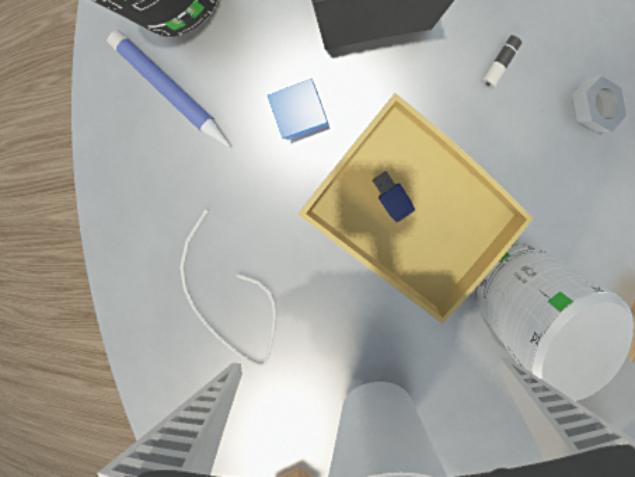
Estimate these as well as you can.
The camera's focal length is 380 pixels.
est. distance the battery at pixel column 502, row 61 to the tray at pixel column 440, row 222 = 5.0 in
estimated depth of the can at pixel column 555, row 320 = 6.5 in
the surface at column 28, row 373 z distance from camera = 52.5 in
